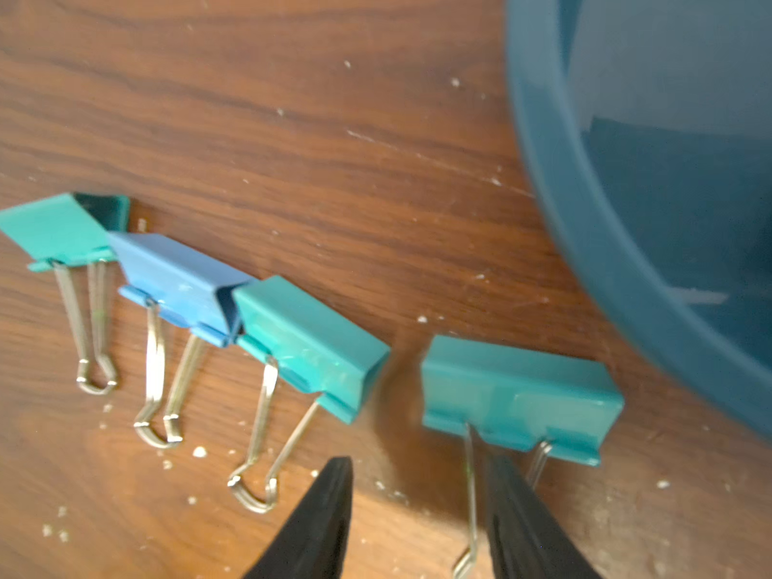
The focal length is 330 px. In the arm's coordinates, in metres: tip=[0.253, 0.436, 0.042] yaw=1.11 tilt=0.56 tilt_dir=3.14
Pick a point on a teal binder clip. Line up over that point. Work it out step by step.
Teal binder clip: at (542, 403)
Going straight down, the gripper lands at: (415, 447)
Offset right in the image ≈ 0.039 m
Offset up in the image ≈ 0.021 m
Image right, in the arm's axes = (cos(yaw), sin(yaw)) = (cos(1.11), sin(1.11)) = (0.445, 0.896)
Image up, in the arm's axes = (-sin(yaw), cos(yaw)) = (-0.896, 0.445)
Move = offset right × image right + offset up × image up = 0.039 × (0.445, 0.896) + 0.021 × (-0.896, 0.445) = (-0.001, 0.044) m
Target = tip + move = (0.253, 0.436) + (-0.001, 0.044) = (0.252, 0.480) m
Distance to move = √((-0.001)² + 0.044²) = 0.044 m
Lined up already (within 0.02 m)? 0.044 ≥ 0.02, so no
